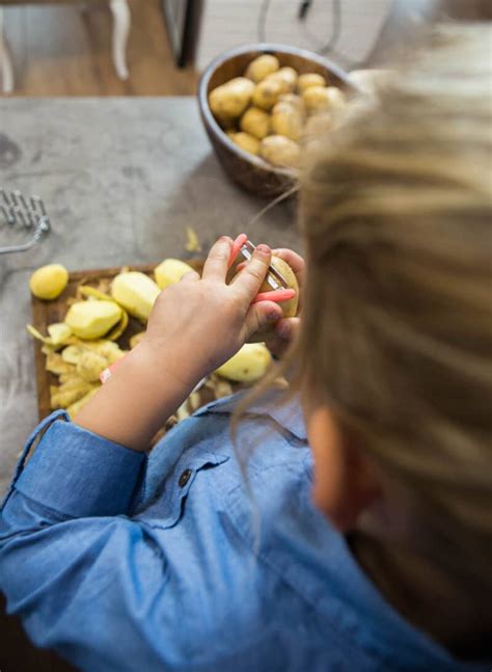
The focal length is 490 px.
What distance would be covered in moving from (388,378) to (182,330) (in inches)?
10.0

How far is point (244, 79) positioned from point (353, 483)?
0.75 metres

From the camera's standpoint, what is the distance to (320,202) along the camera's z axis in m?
0.24

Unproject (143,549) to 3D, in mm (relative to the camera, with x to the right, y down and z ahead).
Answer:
(-82, 171, 391)

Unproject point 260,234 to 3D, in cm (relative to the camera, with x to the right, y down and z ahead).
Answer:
(2, -17, 81)

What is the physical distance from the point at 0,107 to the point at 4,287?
363mm

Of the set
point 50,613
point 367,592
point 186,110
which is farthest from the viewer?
point 186,110

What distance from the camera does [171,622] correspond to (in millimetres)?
341

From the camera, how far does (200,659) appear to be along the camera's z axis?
12.9 inches

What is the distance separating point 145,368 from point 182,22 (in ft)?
4.55

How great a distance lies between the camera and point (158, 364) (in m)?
0.43

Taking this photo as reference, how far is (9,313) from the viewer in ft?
2.17

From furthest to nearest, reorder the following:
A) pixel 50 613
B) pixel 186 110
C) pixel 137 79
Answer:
1. pixel 137 79
2. pixel 186 110
3. pixel 50 613

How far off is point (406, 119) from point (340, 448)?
0.16 metres

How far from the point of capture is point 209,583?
0.35 m

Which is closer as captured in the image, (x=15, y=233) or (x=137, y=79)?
(x=15, y=233)

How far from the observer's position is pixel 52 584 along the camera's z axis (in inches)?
14.6

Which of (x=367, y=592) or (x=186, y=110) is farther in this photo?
(x=186, y=110)

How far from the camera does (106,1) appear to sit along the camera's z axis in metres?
1.25

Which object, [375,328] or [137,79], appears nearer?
[375,328]

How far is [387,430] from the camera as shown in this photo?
0.70 feet

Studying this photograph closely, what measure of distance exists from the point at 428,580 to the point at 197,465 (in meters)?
0.25

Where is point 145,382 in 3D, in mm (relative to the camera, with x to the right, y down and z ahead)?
(-89, 41, 434)
